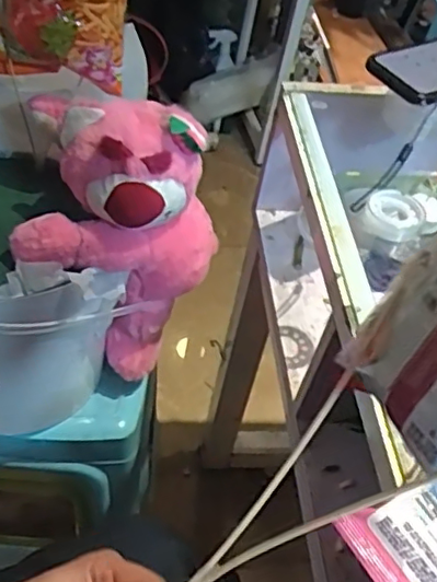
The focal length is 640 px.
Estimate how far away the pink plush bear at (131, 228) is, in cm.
68.3
